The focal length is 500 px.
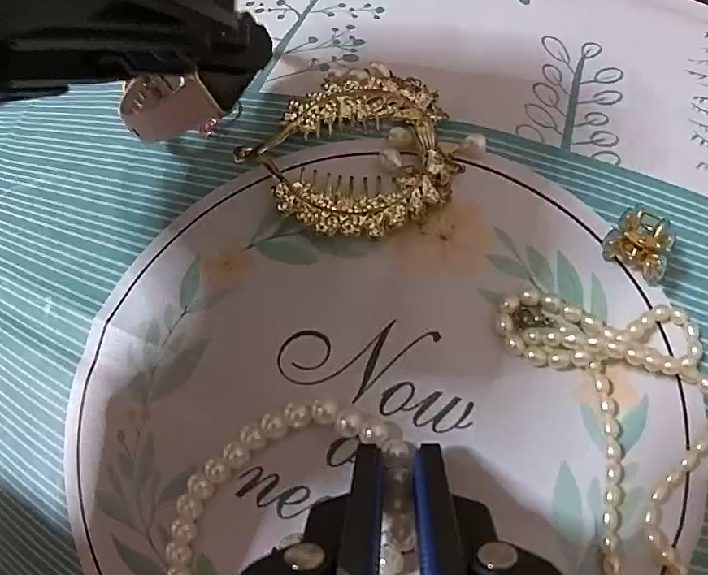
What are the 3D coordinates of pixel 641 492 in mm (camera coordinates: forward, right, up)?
(112, 78, -55)

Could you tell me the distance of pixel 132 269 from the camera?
17.4 cm

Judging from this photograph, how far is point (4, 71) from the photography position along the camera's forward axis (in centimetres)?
11.1

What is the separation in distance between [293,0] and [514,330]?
0.205 meters

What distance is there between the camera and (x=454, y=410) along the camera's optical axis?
13.1cm

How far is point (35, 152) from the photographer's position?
0.223 meters

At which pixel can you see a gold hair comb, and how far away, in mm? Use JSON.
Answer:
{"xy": [361, 159], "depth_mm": 173}

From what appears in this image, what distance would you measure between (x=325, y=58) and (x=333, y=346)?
13.1 cm

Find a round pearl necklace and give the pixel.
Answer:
(231, 460)

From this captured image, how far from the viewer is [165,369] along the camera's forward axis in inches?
6.04

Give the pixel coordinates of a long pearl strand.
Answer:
(611,425)

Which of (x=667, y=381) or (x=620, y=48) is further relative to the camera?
(x=620, y=48)

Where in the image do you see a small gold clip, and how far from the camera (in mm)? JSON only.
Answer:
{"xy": [638, 245], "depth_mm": 129}

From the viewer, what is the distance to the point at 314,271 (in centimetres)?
15.8

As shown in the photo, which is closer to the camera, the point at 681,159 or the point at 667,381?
the point at 667,381

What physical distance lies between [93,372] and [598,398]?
165 millimetres

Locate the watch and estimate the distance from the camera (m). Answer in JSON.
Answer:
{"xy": [162, 106], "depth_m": 0.169}

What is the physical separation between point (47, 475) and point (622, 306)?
7.97 inches

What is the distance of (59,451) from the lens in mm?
149

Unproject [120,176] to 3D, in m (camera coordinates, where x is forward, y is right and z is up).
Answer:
(0.196, -0.101, 0.049)

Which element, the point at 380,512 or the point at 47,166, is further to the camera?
the point at 47,166

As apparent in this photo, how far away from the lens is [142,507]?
136 mm
